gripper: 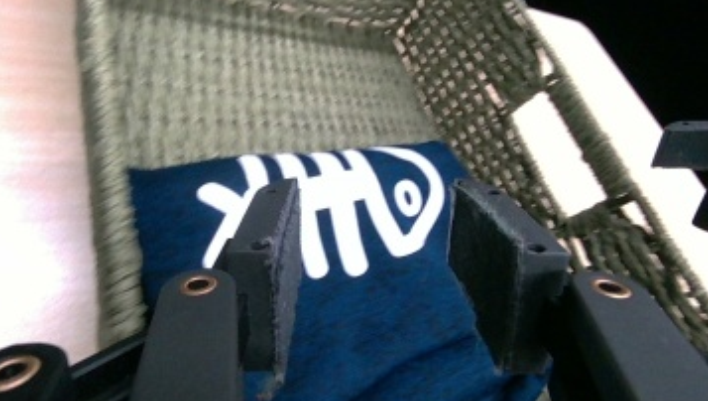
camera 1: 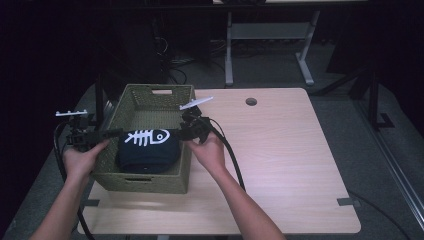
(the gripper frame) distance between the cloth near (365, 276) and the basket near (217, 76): 6.7 inches
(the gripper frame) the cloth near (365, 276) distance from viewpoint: 8.2 inches
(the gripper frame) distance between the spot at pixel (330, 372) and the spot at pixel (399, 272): 2.4 inches
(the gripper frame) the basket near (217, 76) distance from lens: 11.1 inches
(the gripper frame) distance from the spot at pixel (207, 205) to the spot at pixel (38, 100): 5.0 inches
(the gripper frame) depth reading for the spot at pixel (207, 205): 7.0 inches
